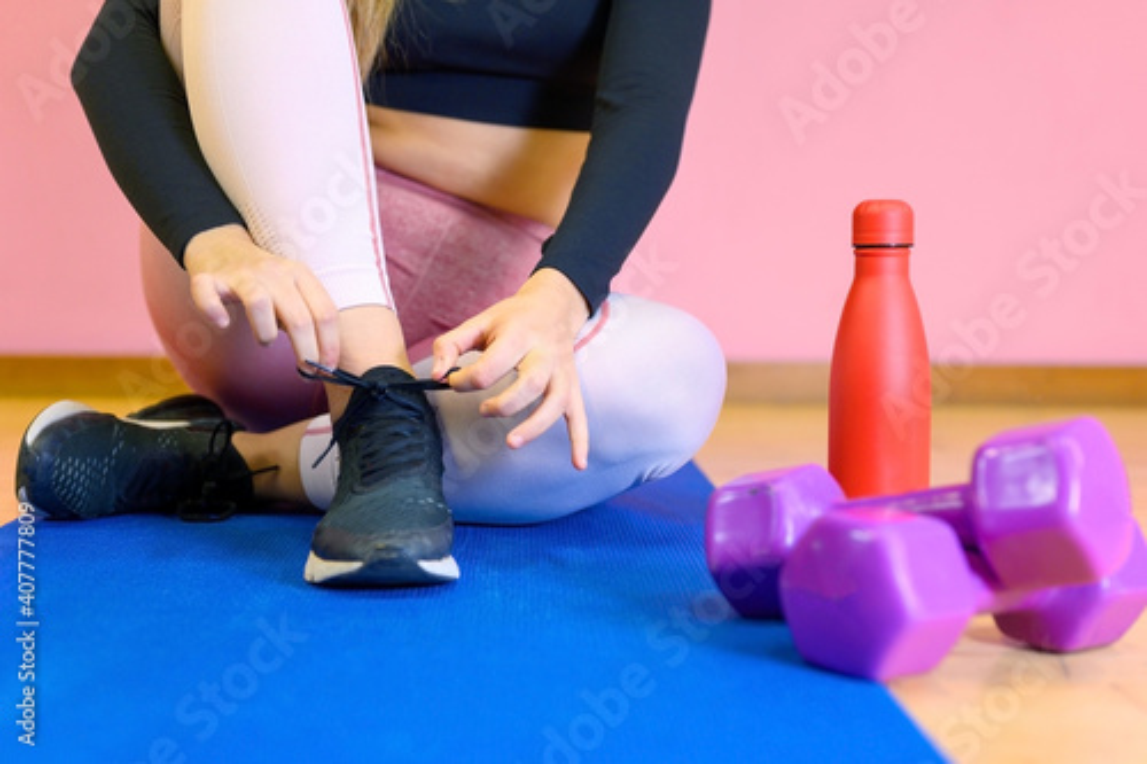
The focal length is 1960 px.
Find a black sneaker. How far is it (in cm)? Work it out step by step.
Pixel: (131, 462)
Opposite edges: (17, 462), (246, 464)
Size in pixels = √((246 - 17)² + (464 - 462)²) = 229 px
True size ≈ 16.3 cm
Depth = focal length · true size / size in pixels = 1960 · 16.3 / 229 = 139.5 cm
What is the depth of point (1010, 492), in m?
0.991
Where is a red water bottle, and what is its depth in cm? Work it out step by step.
Pixel: (879, 365)
Opposite edges: (879, 494), (884, 200)
Size in pixels = √((884 - 879)² + (494 - 200)²) = 294 px
True size ≈ 19.8 cm
Depth = focal length · true size / size in pixels = 1960 · 19.8 / 294 = 132.0 cm
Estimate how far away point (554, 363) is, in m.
1.170
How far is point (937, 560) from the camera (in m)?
0.994
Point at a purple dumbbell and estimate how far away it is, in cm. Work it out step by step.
Pixel: (994, 515)
Opposite edges: (705, 538), (1127, 496)
Size in pixels = √((1127 - 705)² + (538 - 496)²) = 424 px
True size ≈ 21.6 cm
Depth = focal length · true size / size in pixels = 1960 · 21.6 / 424 = 99.8 cm
